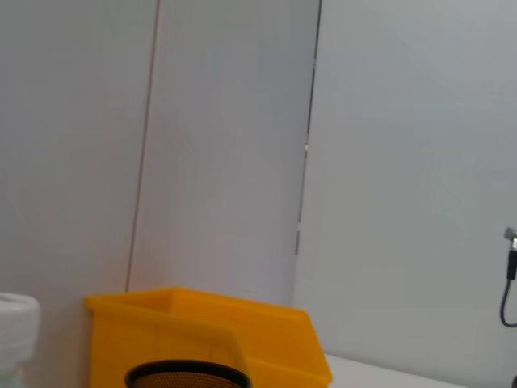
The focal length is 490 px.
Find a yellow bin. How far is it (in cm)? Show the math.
Position in the image: (268, 341)
Edge pixels: (92, 337), (316, 337)
Size in pixels = 316 - 92 = 224 px
Real size ~ 22.4 cm
Distance = focal length * real size / size in pixels = 490 * 22.4 / 224 = 49.0 cm
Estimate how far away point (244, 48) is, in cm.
70.8
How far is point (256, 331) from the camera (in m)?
0.54
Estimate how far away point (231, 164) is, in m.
0.70
